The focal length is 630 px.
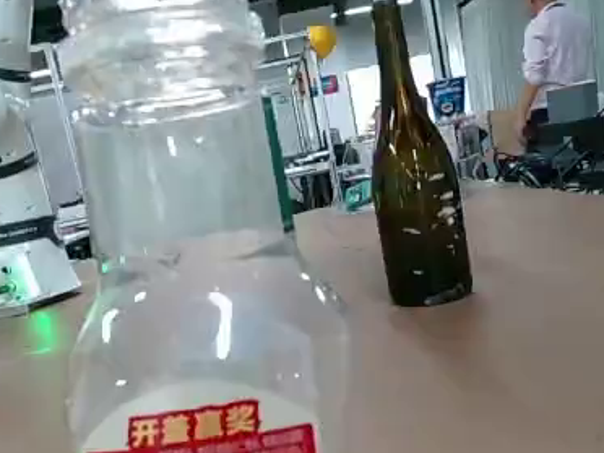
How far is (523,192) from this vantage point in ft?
4.291

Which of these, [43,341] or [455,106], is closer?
[43,341]

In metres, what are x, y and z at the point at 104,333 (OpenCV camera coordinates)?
(-0.036, 0.020, 0.114)

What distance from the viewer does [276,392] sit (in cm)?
10.5

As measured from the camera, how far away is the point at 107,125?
4.57 inches

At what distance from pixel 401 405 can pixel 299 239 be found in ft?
2.852

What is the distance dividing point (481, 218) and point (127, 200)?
1024mm

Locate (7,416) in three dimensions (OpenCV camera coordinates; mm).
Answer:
(-259, 166, 530)

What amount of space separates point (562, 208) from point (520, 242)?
10.02 inches

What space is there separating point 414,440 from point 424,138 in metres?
0.342

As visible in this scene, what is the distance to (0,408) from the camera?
1.833ft

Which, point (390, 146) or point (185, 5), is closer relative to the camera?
point (185, 5)

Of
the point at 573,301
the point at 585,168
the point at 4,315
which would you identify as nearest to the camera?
the point at 573,301

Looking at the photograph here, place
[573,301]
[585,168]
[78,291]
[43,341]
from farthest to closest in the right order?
[585,168] > [78,291] > [43,341] > [573,301]

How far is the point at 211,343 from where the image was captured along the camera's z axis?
0.351 ft

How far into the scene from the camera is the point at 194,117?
117mm

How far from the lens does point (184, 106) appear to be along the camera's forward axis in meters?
0.117

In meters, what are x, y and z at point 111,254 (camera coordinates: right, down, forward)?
(-0.036, 0.005, 0.118)

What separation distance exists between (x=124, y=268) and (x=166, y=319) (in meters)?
0.014

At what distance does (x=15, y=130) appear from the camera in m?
1.062

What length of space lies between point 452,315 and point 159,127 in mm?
497

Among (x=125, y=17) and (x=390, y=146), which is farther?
(x=390, y=146)

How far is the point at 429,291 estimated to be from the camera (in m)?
0.620
